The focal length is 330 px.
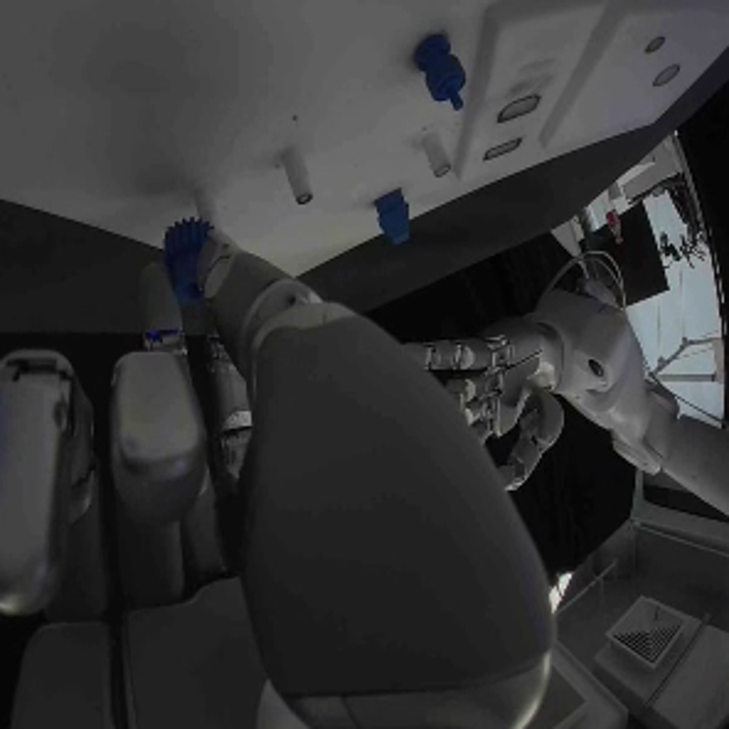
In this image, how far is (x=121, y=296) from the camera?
6.74 inches

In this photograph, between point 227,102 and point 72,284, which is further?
point 72,284

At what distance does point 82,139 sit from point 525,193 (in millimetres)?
360

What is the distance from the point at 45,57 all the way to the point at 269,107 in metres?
0.070

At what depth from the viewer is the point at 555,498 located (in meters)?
1.185

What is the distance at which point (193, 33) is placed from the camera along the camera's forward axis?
5.8cm

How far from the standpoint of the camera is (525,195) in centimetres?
32.0

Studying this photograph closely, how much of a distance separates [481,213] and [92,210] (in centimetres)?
33.3

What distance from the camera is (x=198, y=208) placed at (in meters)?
0.126

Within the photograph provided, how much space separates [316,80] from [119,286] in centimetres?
14.9

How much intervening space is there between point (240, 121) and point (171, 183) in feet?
0.111

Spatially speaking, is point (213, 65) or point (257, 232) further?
point (257, 232)

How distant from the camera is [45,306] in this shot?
0.423ft

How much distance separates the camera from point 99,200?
8.7 centimetres

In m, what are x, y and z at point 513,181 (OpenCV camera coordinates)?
(0.135, -0.126, 0.266)

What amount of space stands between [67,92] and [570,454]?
4.899 ft

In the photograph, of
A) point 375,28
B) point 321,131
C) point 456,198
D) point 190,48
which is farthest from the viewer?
point 456,198

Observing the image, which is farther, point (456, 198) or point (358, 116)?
point (456, 198)

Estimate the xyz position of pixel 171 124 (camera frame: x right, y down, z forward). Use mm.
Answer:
(-56, -60, 79)

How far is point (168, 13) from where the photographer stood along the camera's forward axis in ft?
0.166

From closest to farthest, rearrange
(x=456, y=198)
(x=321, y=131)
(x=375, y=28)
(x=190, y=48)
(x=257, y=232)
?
1. (x=190, y=48)
2. (x=375, y=28)
3. (x=321, y=131)
4. (x=257, y=232)
5. (x=456, y=198)

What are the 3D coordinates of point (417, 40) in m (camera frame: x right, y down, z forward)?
(0.022, -0.087, 0.093)

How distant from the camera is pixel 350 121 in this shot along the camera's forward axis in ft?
0.399
